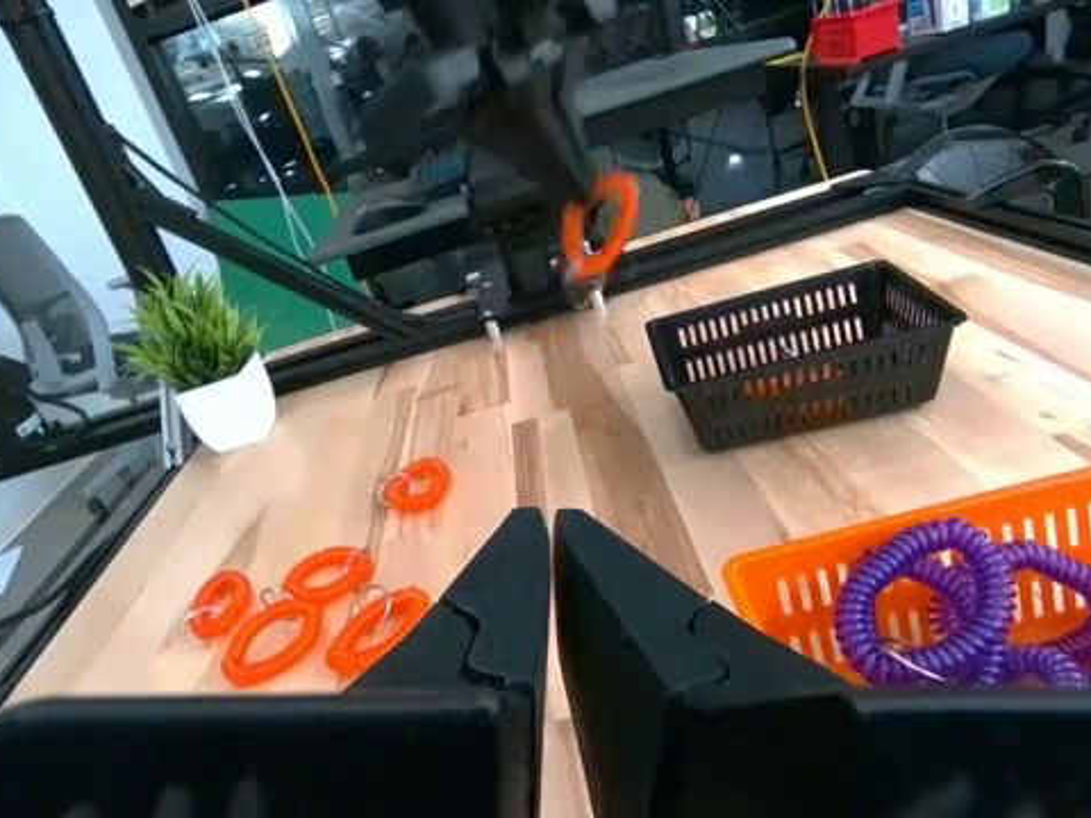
(1) width of the orange-red coil at x=244, y=671 in cm? Reply in plain English.
Solution: My estimate is 5.8 centimetres.
(2) Give your best guess for how wide the black basket is. Answer in cm. Reply in plain English.
Solution: Roughly 15.1 centimetres.
(3) From where the camera stands, is the orange-red spring keychain at x=417, y=487 or the orange-red coil at x=244, y=671 closer? Reply in plain English.
Solution: It looks like the orange-red coil is nearer.
